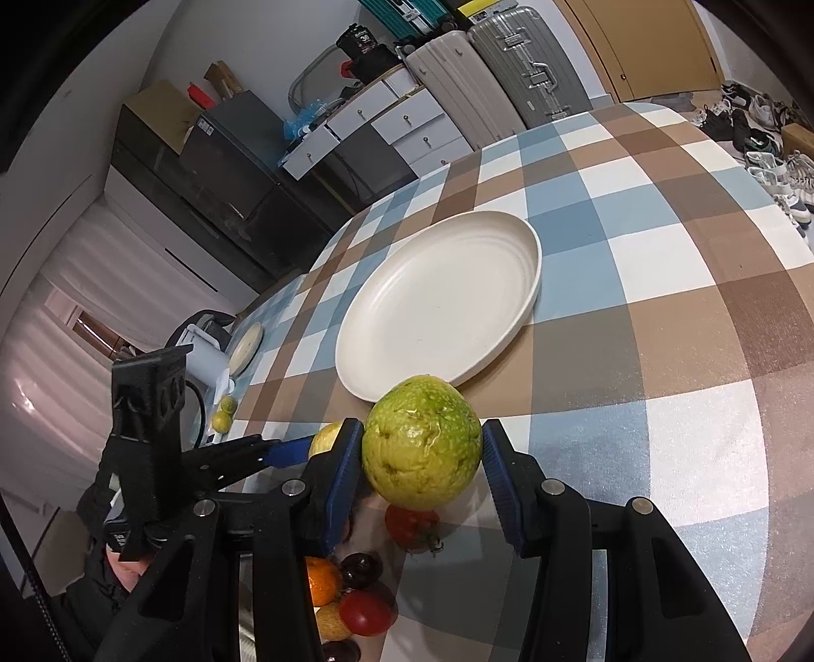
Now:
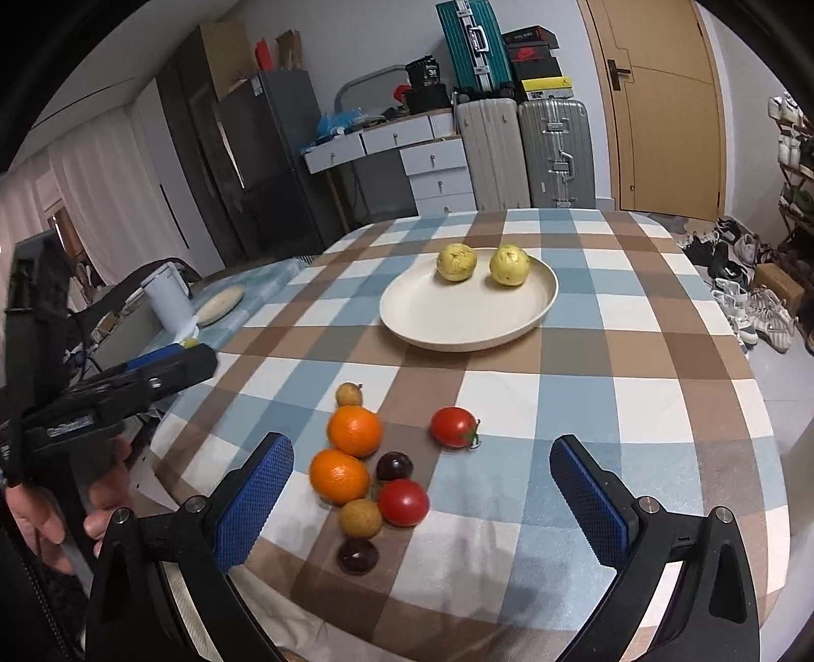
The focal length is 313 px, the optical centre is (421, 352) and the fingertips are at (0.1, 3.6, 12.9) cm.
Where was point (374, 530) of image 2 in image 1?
[344, 636]
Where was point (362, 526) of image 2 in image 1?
[330, 635]
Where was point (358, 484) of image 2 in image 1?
[322, 594]
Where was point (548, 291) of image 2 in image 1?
[533, 263]
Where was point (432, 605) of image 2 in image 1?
out of view
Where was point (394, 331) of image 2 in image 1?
[348, 386]
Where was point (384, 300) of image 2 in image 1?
[340, 340]
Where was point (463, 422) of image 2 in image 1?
[415, 524]
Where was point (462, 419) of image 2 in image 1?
[412, 520]
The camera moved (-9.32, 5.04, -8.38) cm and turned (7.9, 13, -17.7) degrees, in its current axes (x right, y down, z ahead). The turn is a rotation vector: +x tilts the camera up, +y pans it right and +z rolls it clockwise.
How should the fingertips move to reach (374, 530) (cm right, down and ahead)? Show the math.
In image 1: (344, 636)
Lens distortion: too large to triangulate
Depth by eye ≈ 17.0 cm
Right of the camera ≈ -2.9 cm
Down from the camera ≈ 11.0 cm
From the fingertips = (right, down, depth) - fingertips = (-2.9, 11.0, 17.0) - (0.1, 3.6, 12.9) = (-3.0, 7.4, 4.1) cm
Would the fingertips close on that exact spot? no
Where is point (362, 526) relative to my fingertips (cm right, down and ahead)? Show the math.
In image 1: (330, 635)
Lens distortion: too large to triangulate
Depth by eye ≈ 16.8 cm
Right of the camera ≈ -3.6 cm
Down from the camera ≈ 10.7 cm
From the fingertips = (right, down, depth) - fingertips = (-3.6, 10.7, 16.8) - (0.1, 3.6, 12.9) = (-3.7, 7.1, 3.9) cm
Would the fingertips close on that exact spot? no
